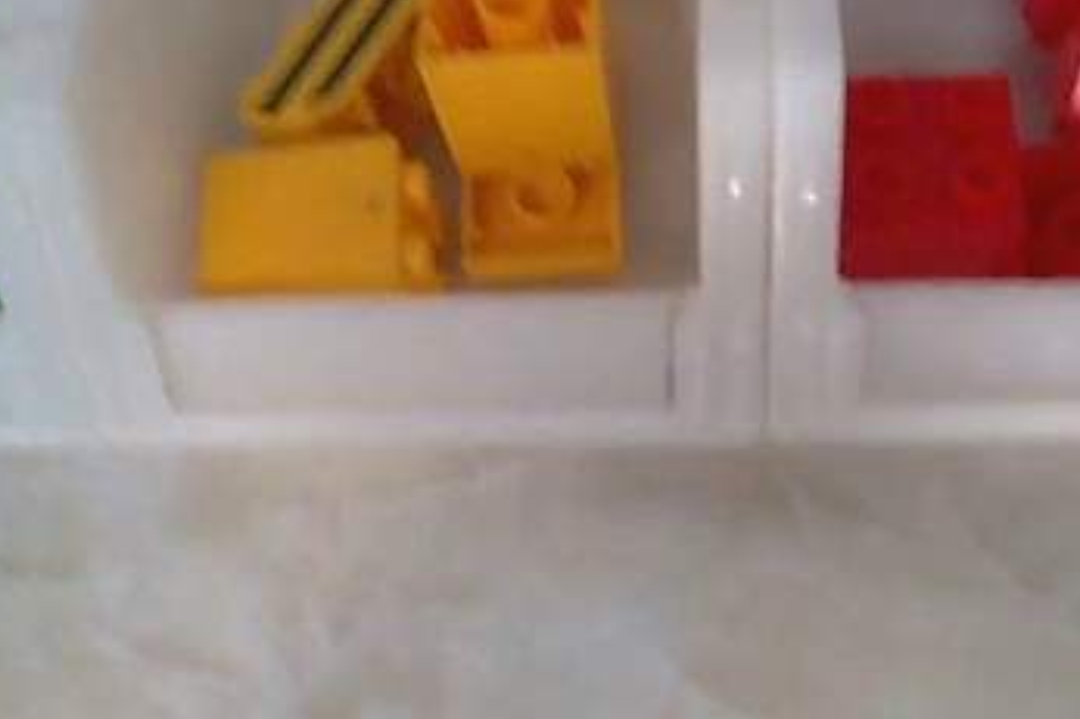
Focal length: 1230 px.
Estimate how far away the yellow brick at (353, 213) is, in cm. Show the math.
Real span ≈ 4.5 cm
Endpoints: (202, 216), (439, 212)
Span in the image = sqrt((439 - 202)^2 + (216 - 212)^2) = 237 px
Distance from the camera = focal length * real span / span in the image = 1230 * 4.5 / 237 = 23.4 cm
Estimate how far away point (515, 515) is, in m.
0.243
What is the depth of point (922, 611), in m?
0.227
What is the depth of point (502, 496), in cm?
24.5
